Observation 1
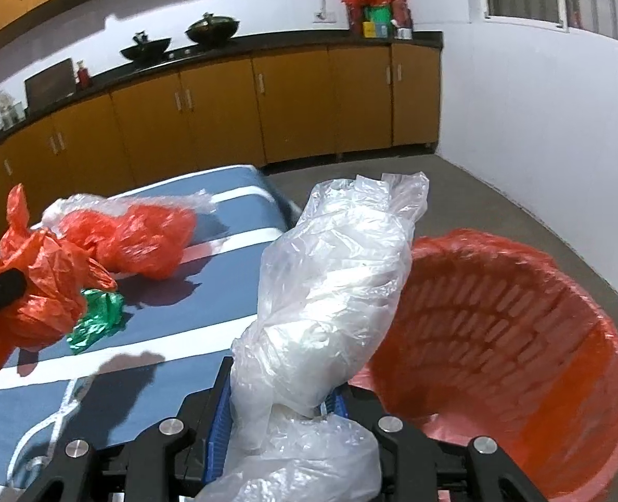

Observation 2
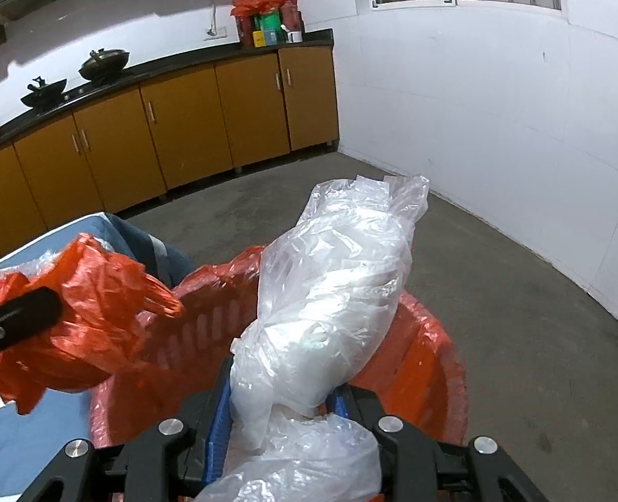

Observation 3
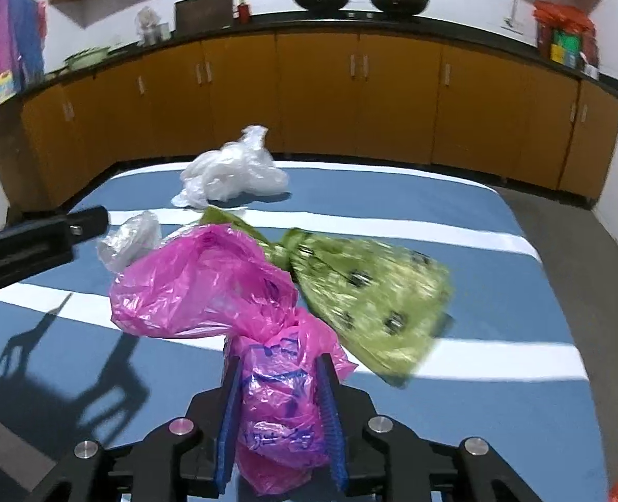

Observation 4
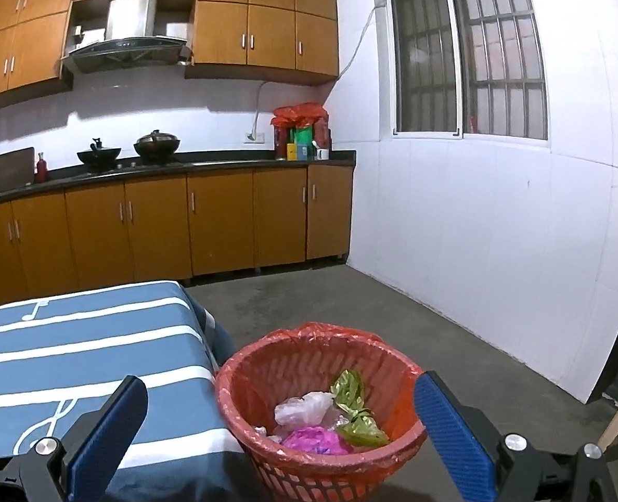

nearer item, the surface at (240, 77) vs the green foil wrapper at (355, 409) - The green foil wrapper at (355, 409)
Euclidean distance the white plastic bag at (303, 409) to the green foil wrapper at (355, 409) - 9 cm
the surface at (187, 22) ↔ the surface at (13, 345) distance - 257 cm
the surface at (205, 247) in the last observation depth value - 194 cm
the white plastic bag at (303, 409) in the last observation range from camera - 47 cm
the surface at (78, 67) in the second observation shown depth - 144 cm
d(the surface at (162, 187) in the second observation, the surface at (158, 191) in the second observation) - 3 cm
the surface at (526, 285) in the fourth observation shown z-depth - 120 cm
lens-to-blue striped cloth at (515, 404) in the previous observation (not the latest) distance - 14 cm
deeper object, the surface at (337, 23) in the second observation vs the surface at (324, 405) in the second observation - The surface at (337, 23) in the second observation
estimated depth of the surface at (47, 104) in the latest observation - 160 cm
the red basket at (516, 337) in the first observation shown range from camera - 32 cm
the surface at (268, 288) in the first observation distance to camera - 11 cm
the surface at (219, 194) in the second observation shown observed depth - 173 cm
